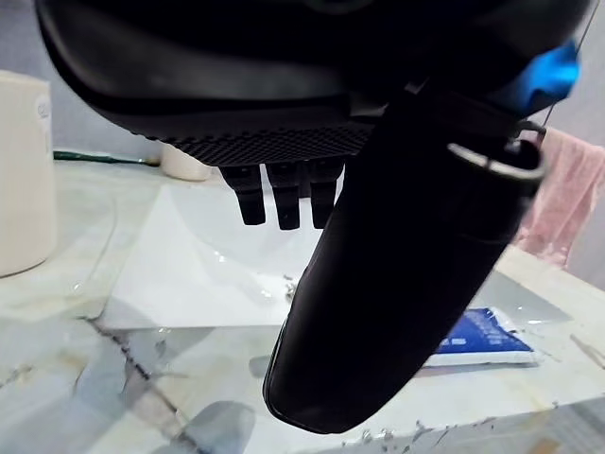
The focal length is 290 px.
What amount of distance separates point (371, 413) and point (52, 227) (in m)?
0.251

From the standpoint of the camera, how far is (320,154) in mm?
80

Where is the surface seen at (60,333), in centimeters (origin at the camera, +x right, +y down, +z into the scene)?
(-12.1, 4.5, 13.6)

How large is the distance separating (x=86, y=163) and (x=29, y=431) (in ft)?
1.632

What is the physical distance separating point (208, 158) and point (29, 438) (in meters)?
0.112

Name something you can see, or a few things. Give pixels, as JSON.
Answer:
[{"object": "white sink basin", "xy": [198, 274]}, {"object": "blue-and-white toothpaste tube", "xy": [482, 338]}, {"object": "green toothbrush", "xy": [99, 158]}, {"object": "cream cup", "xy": [24, 170]}, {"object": "pink towel", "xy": [558, 203]}, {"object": "marble-patterned countertop", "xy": [85, 378]}]

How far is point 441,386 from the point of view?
0.572ft

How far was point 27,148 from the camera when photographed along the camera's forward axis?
0.172 metres

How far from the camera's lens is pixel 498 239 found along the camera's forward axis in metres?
0.045

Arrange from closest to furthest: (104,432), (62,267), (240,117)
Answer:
(240,117), (104,432), (62,267)

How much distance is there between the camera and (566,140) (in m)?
0.687

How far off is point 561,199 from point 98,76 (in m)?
0.971

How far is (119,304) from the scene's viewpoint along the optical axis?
16.7 centimetres

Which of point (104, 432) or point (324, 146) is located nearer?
point (324, 146)

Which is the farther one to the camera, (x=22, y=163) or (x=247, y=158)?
(x=22, y=163)

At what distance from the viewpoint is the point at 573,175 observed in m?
0.718

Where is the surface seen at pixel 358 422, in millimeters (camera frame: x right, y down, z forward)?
(10, 44, 69)

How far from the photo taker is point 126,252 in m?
0.221
